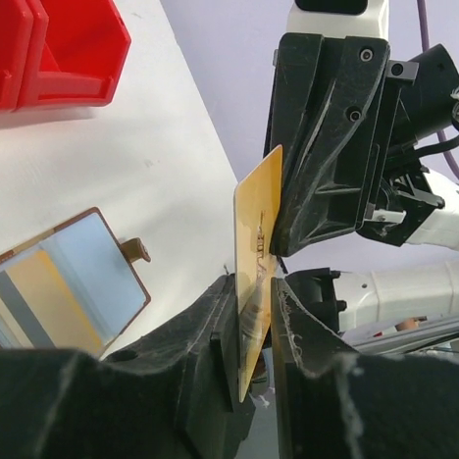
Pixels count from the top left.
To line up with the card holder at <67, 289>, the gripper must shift left.
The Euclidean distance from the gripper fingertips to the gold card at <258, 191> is 1.5 inches.
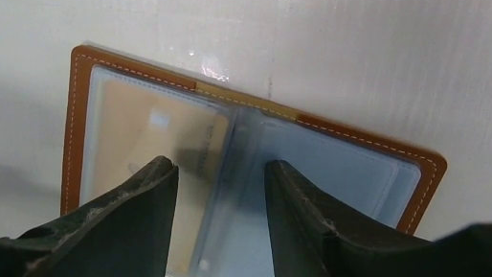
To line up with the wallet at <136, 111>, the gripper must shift left.
